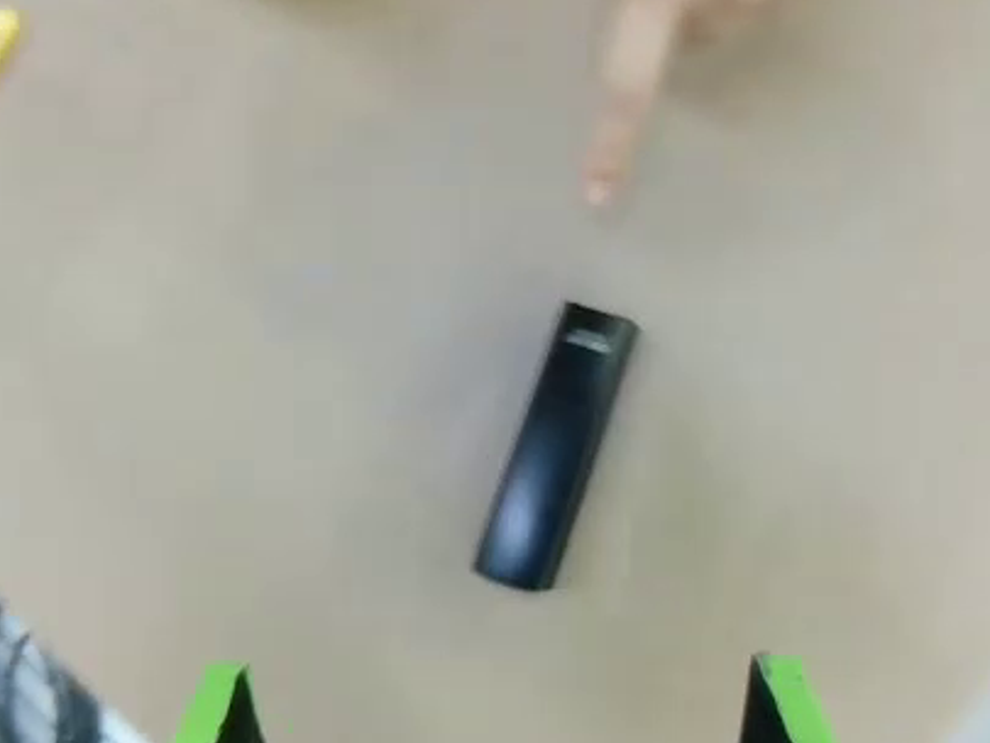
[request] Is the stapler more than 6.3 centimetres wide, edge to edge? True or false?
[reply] False.
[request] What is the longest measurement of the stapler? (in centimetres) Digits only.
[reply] 11.1
